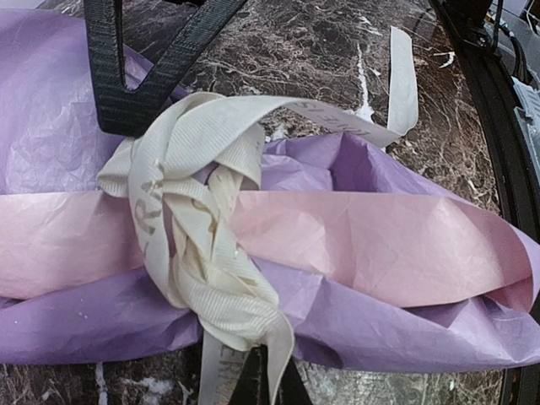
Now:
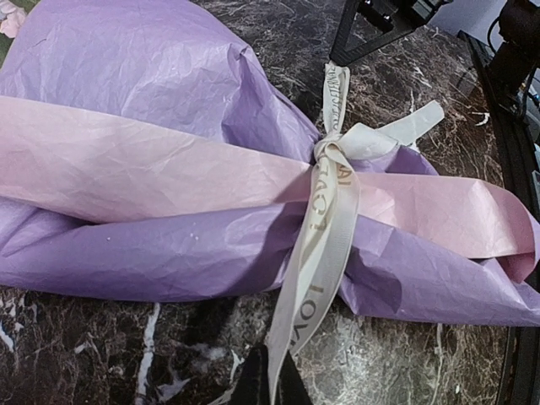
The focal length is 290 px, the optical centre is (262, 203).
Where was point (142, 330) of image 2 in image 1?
[92, 371]
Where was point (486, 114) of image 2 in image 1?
[450, 53]
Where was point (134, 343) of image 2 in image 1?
[89, 385]
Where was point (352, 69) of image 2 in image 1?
[285, 35]
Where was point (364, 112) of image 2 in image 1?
[302, 80]
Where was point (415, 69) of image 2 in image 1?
[361, 19]
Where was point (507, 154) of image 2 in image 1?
[481, 93]
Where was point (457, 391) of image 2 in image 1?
[452, 388]
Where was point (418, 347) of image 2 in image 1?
hidden
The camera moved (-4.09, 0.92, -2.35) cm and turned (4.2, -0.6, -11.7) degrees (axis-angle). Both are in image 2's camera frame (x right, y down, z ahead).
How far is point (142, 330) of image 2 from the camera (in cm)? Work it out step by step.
Same point in image 1: (92, 371)
Lens distortion: too large to triangulate
Depth by eye ≈ 13.5 cm
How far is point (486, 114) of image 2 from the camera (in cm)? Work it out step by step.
Same point in image 1: (450, 53)
Lens distortion: too large to triangulate
Depth by eye ≈ 27.6 cm
